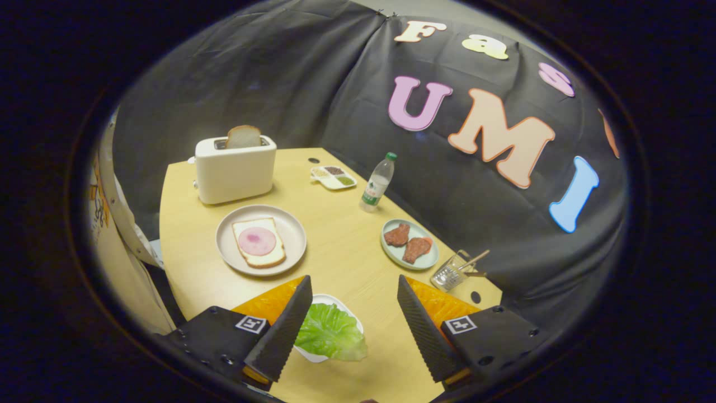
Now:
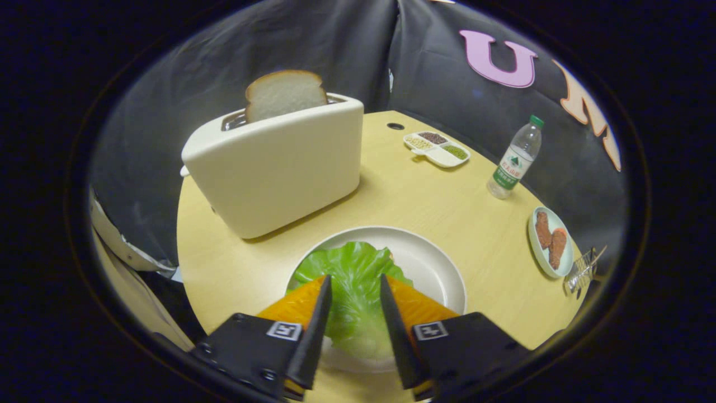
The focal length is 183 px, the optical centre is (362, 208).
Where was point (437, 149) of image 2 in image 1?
[330, 178]
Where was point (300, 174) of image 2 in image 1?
[242, 177]
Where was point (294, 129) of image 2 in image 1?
[244, 156]
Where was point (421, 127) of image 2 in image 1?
[332, 162]
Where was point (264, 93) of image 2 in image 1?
[236, 135]
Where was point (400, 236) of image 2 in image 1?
[279, 212]
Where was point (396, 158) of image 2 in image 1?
[301, 180]
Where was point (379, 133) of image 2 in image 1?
[298, 164]
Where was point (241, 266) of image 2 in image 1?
[202, 217]
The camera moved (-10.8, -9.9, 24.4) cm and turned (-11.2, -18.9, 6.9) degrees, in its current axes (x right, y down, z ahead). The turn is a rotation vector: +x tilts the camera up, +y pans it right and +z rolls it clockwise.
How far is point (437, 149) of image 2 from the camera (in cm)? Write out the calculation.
In image 1: (330, 178)
Lens distortion: too large to triangulate
Depth: about 40.8 cm
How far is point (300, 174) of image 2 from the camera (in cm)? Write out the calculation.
In image 1: (242, 177)
Lens distortion: too large to triangulate
Depth: about 19.9 cm
